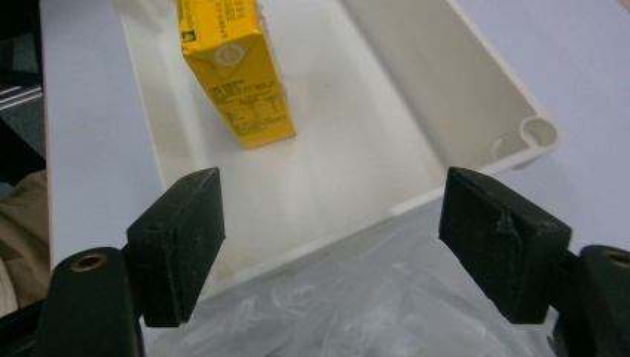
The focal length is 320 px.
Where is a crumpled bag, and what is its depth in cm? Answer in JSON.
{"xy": [357, 296], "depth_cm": 17.7}
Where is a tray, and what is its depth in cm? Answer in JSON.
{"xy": [415, 95], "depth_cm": 23.8}
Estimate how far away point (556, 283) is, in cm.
6.8
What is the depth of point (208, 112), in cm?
26.4
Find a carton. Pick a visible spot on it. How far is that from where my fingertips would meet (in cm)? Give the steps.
Where the fingertips would meet: pixel (340, 197), depth ≈ 11.2 cm
Carton: pixel (236, 70), depth ≈ 16.9 cm
Ahead = object depth − fingertip depth = 16.9 − 11.2 = 5.7 cm
Right of the fingertips ≈ -4.9 cm
Down from the fingertips ≈ -6.3 cm
Distance = √(ahead² + right² + down²) = √(5.7² + (-4.9)² + (-6.3)²) = 9.8 cm
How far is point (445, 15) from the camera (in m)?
0.18
